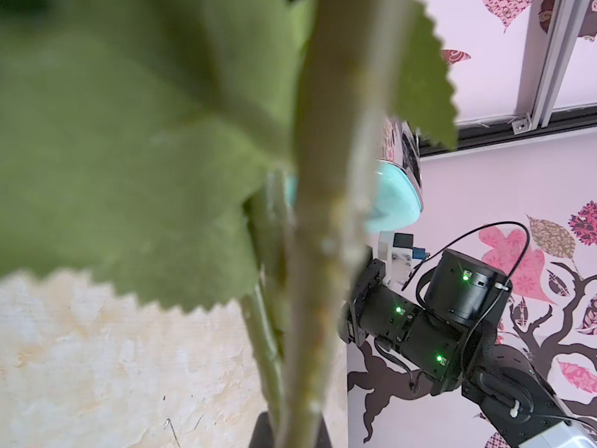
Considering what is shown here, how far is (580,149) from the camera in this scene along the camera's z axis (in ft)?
2.555

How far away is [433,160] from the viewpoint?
89.8 cm

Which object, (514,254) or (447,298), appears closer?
(447,298)

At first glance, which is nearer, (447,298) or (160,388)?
(160,388)

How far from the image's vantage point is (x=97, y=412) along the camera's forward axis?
25.0 centimetres

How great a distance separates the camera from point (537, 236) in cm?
77.2

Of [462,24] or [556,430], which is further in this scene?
[462,24]

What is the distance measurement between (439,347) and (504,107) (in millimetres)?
637

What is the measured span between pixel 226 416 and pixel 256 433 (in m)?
0.344

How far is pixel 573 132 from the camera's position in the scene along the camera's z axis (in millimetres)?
790

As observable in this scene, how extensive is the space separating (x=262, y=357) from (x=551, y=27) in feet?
2.313

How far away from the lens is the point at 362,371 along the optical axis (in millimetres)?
843

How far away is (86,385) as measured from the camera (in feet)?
0.799

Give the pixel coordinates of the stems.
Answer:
(319,265)

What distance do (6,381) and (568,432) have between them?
44.4 centimetres

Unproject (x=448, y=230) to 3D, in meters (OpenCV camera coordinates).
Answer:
(0.343, 0.015, 0.846)

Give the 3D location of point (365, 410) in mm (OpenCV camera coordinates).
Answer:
(150, 398, 819)

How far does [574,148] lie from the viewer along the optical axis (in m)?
0.783
